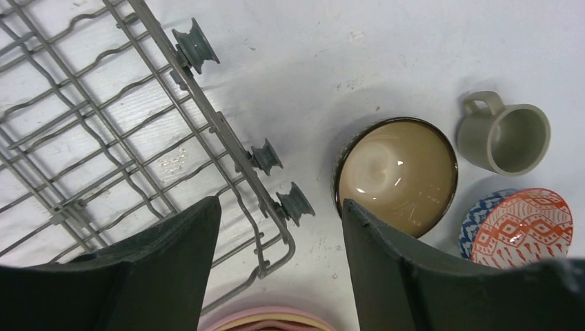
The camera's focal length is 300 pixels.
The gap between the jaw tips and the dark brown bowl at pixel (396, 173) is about one hundred eighty-eight millimetres.
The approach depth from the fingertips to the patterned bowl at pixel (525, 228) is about eighty millimetres.
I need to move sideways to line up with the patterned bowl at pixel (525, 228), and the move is two hundred sixty-nine millimetres right.
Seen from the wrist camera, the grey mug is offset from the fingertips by two hundred twenty-five millimetres right.
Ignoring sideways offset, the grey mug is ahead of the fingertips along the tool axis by one hundred forty millimetres.
